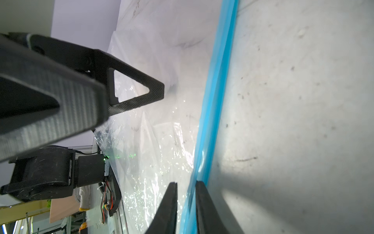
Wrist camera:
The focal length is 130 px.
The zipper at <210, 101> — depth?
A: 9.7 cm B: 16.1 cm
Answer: A
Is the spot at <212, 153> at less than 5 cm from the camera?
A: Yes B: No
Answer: B
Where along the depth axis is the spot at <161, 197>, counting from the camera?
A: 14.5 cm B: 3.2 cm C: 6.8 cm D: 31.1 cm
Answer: A
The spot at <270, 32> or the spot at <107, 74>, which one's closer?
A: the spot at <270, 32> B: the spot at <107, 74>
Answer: A
